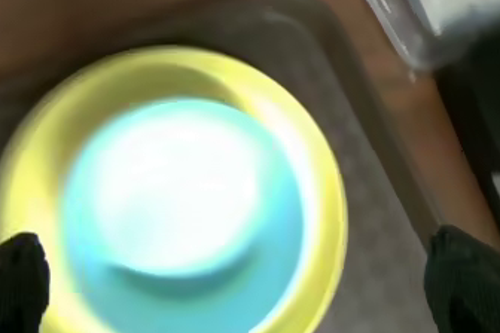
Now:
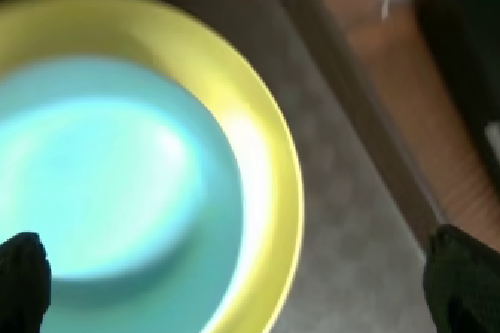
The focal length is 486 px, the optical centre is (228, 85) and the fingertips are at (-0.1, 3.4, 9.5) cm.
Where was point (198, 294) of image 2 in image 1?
[257, 296]
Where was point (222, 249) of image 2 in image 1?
[281, 258]
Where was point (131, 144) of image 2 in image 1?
[214, 171]
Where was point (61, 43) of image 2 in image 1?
[163, 87]
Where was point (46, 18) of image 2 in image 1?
[154, 68]
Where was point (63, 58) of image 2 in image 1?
[164, 99]
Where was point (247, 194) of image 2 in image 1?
[302, 216]
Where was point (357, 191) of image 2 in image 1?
[386, 221]
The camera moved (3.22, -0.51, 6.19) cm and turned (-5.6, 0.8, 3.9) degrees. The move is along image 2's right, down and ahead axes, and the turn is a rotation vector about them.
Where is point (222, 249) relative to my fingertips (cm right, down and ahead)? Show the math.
In image 1: (281, 258)
Lens distortion: small
Corrected for the turn = (281, 258) rotated by (5.6, -0.8, -3.9) degrees = (282, 202)
Shift in x = 282 − 222 = 60 px
Pixels from centre = 282 − 228 = 54 px
Depth = (focal length × move right − pixels from centre × move ahead) / shift = (486 × 3.22 − 54 × 6.19) / 60 = (1564.92 − 334.26) / 60 = 1230.66 / 60 = 20.5 cm
Right of the camera = (x − centre x) × depth / focal length = (222 − 228) × 20.5 / 486 = -0.3 cm
Down from the camera = (y − centre y) × depth / focal length = (249 − 85) × 20.5 / 486 = 6.9 cm
From the fingertips = (right, down, depth) − fingertips = (-0.3, 6.9, 20.5) − (-0.1, 3.4, 9.5) = (-0.2, 3.5, 11.0) cm
Would closing now pinch that exact spot? no
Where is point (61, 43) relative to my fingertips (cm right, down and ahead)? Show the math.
In image 1: (163, 87)
Lens distortion: small
Corrected for the turn = (163, 87) rotated by (5.6, -0.8, -3.9) degrees = (154, 44)
Shift in x = 154 − 61 = 93 px
Pixels from centre = 154 − 228 = -74 px
Depth = (focal length × move right − pixels from centre × move ahead) / shift = (486 × 3.22 − (-74) × 6.19) / 93 = (1564.92 − (-458.06)) / 93 = 2022.98 / 93 = 21.8 cm
Right of the camera = (x − centre x) × depth / focal length = (61 − 228) × 21.8 / 486 = -7.5 cm
Down from the camera = (y − centre y) × depth / focal length = (43 − 85) × 21.8 / 486 = -1.9 cm
From the fingertips = (right, down, depth) − fingertips = (-7.5, -1.9, 21.8) − (-0.1, 3.4, 9.5) = (-7.4, -5.3, 12.3) cm
Would closing now pinch that exact spot? no
